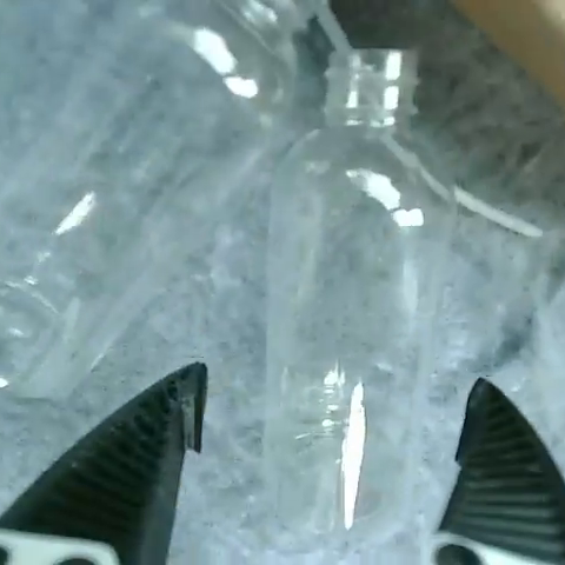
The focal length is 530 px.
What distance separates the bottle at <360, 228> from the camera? 5.5 in
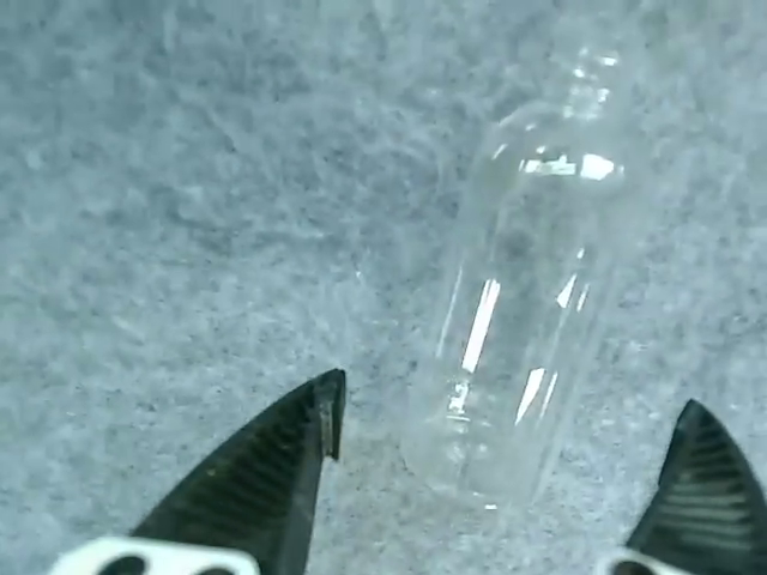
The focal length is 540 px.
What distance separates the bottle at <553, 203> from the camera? 5.8 in
